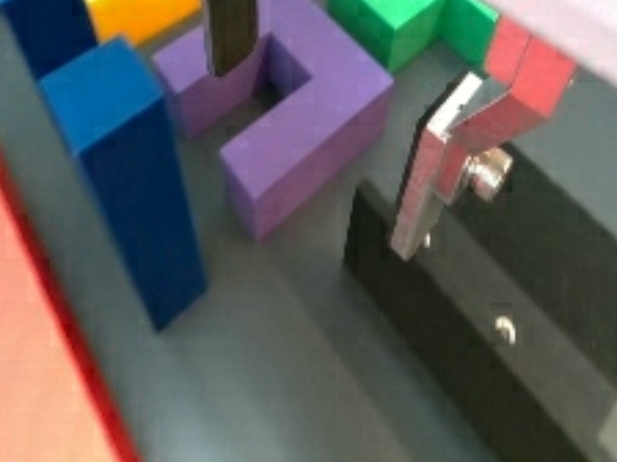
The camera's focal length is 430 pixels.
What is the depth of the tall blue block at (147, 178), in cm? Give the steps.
True span ≈ 2.9 cm
Opposite edges: (98, 203), (177, 164)
Span in the image = √((177 − 98)² + (203 − 164)²) = 88 px
Depth = focal length × true span ÷ span in the image = 430 × 2.9 ÷ 88 = 14.2 cm
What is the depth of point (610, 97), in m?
0.28
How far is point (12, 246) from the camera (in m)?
0.17
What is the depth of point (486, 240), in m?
0.22
